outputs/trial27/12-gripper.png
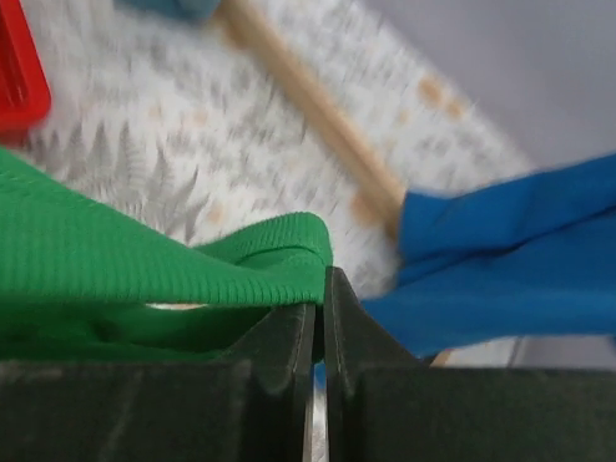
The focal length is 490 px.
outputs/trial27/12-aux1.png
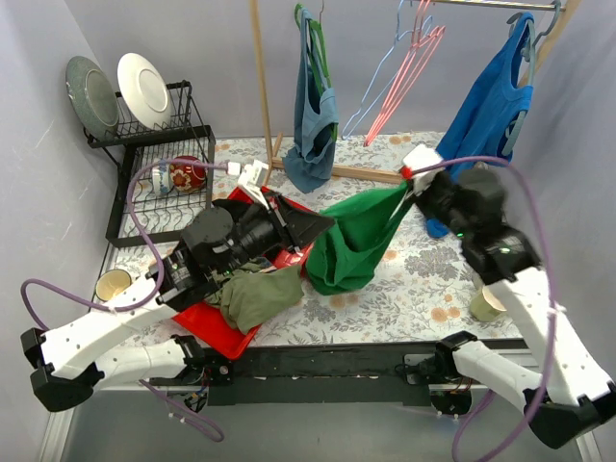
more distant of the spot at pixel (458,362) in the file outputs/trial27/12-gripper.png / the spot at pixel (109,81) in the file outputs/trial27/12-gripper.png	spot at pixel (458,362) in the file outputs/trial27/12-gripper.png
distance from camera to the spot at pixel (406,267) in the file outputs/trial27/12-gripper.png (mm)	500
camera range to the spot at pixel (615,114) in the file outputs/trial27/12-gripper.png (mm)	576
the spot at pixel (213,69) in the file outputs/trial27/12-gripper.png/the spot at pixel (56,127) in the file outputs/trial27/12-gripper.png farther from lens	spot at pixel (213,69) in the file outputs/trial27/12-gripper.png
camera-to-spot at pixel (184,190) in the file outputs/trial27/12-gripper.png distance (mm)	452
